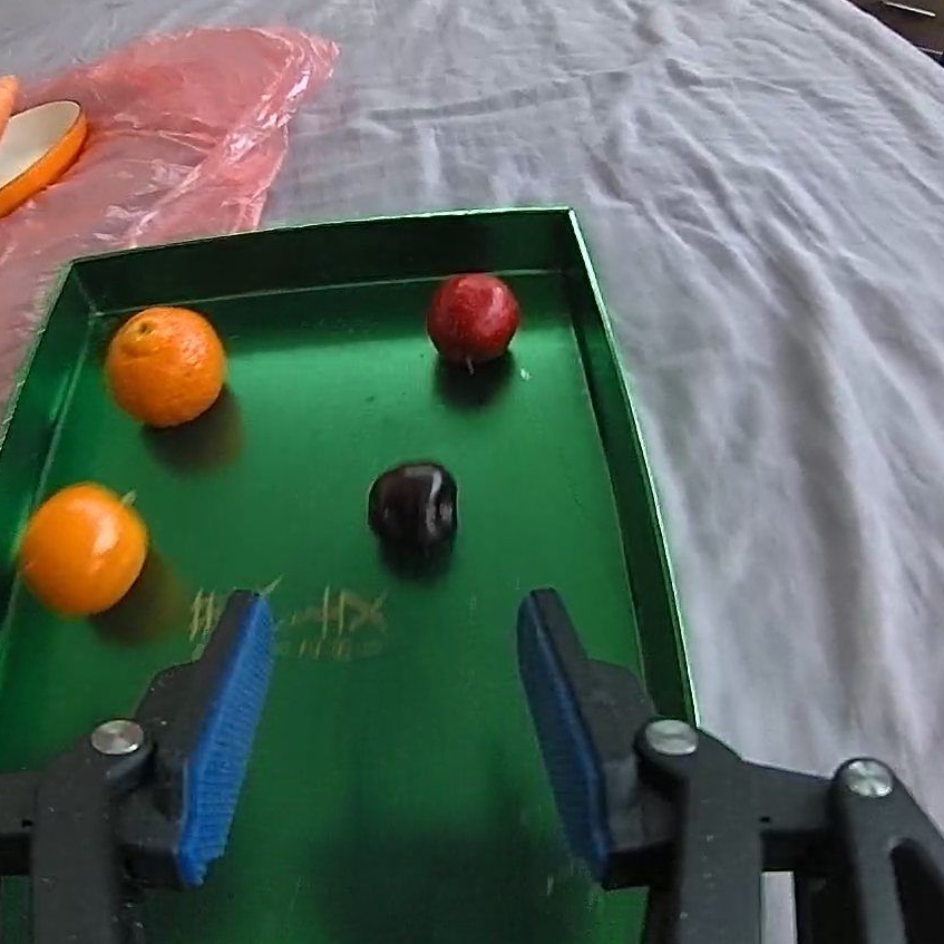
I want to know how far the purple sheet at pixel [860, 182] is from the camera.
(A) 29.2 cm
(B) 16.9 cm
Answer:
A
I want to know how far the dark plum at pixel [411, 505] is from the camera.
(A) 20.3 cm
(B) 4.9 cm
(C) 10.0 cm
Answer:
A
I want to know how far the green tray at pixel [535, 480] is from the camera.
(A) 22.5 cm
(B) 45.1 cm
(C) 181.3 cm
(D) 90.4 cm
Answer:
A
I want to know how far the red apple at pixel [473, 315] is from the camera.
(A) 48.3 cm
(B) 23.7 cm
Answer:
B
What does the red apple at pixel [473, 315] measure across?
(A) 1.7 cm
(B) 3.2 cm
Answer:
B
